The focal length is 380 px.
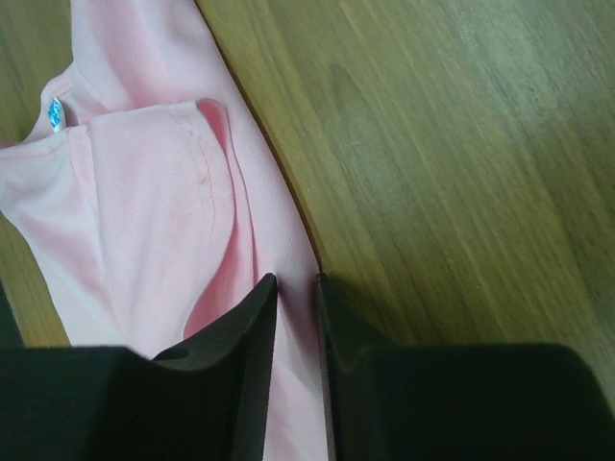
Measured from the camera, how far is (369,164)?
132 mm

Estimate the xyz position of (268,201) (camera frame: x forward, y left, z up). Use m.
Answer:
(0.149, 0.016, 0.012)

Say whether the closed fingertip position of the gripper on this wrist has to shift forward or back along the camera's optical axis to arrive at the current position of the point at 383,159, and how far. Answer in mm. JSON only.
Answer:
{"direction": "back", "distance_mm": 20}

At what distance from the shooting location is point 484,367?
0.033 metres

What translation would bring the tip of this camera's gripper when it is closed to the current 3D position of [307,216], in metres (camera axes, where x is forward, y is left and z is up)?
(0.001, -0.005, 0.026)

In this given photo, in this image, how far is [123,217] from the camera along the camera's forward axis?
0.580 ft

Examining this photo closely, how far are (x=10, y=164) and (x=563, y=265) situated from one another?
1.027ft

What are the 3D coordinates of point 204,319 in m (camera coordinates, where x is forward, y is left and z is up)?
(0.171, 0.048, -0.039)

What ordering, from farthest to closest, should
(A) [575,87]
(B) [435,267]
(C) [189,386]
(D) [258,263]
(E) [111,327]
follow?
(E) [111,327] > (D) [258,263] > (B) [435,267] > (A) [575,87] > (C) [189,386]

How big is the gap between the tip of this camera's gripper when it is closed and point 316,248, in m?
0.016

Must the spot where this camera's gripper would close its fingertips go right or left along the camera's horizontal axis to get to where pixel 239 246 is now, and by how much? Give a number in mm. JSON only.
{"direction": "left", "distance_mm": 24}

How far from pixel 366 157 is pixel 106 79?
12.8 centimetres

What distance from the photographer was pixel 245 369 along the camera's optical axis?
0.090 m

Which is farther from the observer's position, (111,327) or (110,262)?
(111,327)

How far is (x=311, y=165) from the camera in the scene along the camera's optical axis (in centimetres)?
14.5

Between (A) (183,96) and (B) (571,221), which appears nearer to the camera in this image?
(B) (571,221)

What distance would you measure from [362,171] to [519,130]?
1.97 inches

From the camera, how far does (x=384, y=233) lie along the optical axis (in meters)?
0.133

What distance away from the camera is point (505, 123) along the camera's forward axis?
4.21 inches

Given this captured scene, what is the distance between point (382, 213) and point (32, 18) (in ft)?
0.866

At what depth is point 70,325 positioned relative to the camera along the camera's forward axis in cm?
25.0

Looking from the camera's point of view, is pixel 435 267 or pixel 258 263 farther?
pixel 258 263

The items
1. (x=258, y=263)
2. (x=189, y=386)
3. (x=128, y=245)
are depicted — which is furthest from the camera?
(x=128, y=245)

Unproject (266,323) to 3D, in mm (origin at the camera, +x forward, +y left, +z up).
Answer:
(126, 14, -30)

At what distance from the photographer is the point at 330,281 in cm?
13.7

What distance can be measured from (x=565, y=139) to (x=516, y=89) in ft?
0.062

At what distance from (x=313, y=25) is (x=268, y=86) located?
2.9 centimetres
